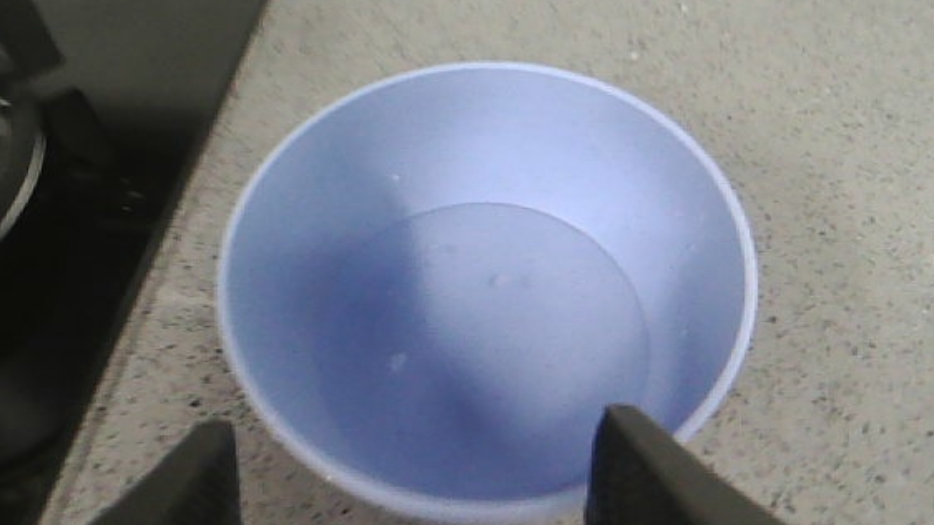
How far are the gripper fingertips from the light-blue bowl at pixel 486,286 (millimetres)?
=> 178 millimeters.
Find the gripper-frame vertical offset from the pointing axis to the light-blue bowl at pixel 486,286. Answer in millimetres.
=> Down by 43 millimeters.
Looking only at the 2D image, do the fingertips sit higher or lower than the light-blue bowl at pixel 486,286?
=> Lower.
